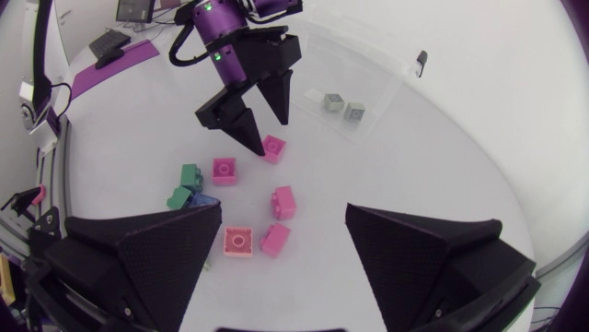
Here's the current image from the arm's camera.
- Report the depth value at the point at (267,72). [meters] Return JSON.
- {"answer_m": 0.209}
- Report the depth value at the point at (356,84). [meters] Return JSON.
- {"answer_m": 0.292}
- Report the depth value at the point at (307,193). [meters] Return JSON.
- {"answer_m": 0.286}
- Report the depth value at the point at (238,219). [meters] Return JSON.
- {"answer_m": 0.250}
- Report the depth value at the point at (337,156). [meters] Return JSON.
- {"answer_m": 0.335}
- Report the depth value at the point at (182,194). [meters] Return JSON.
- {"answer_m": 0.227}
